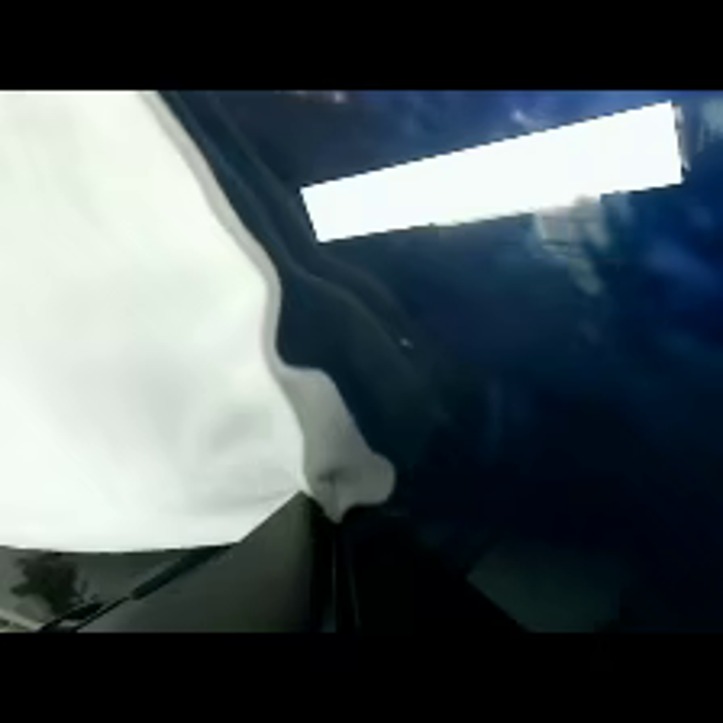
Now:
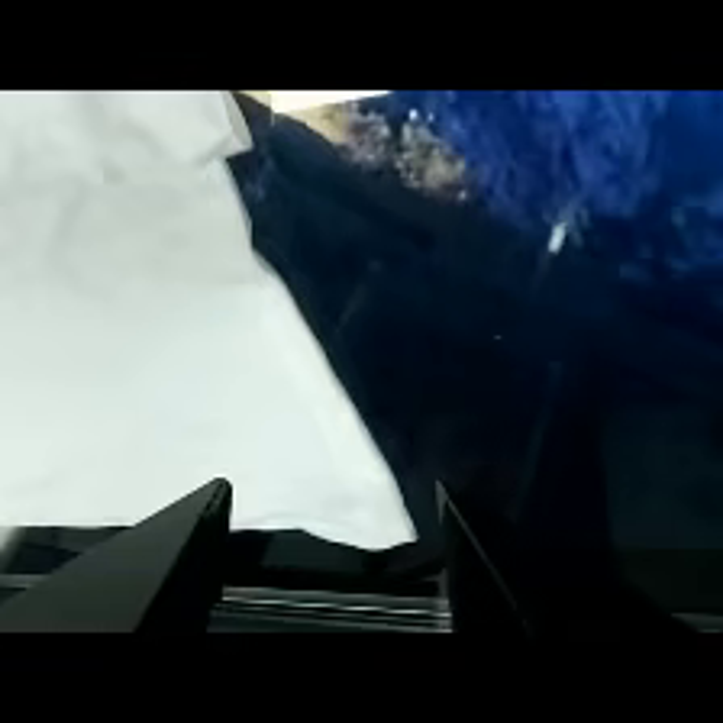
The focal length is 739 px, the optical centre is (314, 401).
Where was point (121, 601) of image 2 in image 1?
on the gripper
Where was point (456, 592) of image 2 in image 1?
on the gripper
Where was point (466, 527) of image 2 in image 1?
on the gripper
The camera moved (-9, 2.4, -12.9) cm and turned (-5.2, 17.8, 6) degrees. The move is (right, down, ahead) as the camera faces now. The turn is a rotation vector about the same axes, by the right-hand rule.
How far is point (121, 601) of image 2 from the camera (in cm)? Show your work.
Match in image 1: it moves with the camera, so can't triangulate
Depth by eye ≈ 13.3 cm
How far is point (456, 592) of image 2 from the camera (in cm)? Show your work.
Match in image 1: it moves with the camera, so can't triangulate
Depth by eye ≈ 17.9 cm
